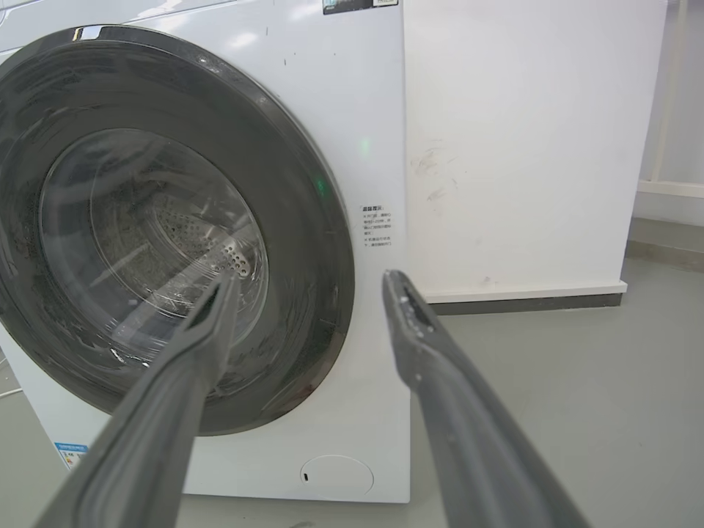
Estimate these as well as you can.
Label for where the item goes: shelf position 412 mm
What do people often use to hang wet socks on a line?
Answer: Clothes pegs
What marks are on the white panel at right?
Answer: Faint brownish smudges
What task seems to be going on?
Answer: A gripper seems to be approaching the front of a washing machine, perhaps to open or load it.
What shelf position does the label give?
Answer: 412 mm
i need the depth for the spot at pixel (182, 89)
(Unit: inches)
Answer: Approximately 12.6 inches.
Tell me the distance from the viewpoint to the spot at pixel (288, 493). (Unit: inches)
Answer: Approximately 24.5 inches.
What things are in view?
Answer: A white washing machine with a dark round door, two gripper fingers, a white panel and a grey floor are in view.
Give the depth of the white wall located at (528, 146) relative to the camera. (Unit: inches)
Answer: Approximately 37.2 inches.
